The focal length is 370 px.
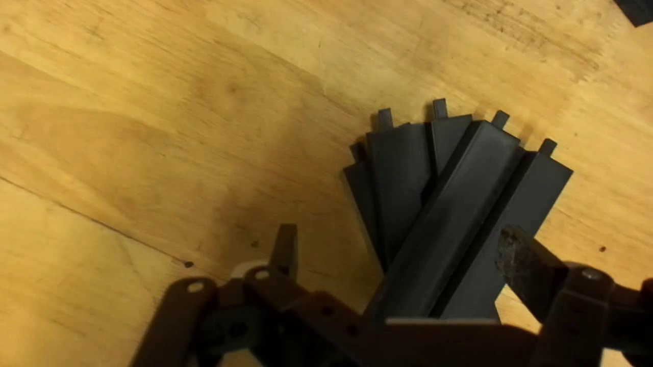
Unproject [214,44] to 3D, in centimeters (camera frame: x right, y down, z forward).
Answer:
(-7.3, -9.1, 24.1)

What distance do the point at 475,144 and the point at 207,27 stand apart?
18.1 centimetres

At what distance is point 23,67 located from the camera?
237 mm

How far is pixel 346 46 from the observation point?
24.5cm

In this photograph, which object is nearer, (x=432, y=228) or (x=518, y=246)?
(x=518, y=246)

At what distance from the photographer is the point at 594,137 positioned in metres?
0.262

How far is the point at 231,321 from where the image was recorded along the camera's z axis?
0.111 m

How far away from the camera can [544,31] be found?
0.251 metres

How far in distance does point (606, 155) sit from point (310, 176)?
20.8 centimetres

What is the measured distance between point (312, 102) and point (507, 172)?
12.9 cm

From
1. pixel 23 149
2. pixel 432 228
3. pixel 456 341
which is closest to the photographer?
pixel 456 341

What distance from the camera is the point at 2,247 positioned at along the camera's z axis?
251 millimetres

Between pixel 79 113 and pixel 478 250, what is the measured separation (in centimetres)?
26.5

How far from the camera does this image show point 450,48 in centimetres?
24.9

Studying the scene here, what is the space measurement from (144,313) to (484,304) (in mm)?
227

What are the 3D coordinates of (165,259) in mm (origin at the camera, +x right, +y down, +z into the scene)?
(-112, 50, 257)

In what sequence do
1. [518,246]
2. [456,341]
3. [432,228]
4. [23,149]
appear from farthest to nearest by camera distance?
[23,149], [432,228], [518,246], [456,341]

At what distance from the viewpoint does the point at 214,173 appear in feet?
0.825

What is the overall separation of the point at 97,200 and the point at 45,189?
0.034 metres

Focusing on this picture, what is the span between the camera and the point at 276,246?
13.4cm

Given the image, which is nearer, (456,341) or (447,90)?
(456,341)

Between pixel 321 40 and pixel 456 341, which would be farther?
pixel 321 40

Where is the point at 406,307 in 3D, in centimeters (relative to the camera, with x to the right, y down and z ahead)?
(4.8, 7.4, 22.9)
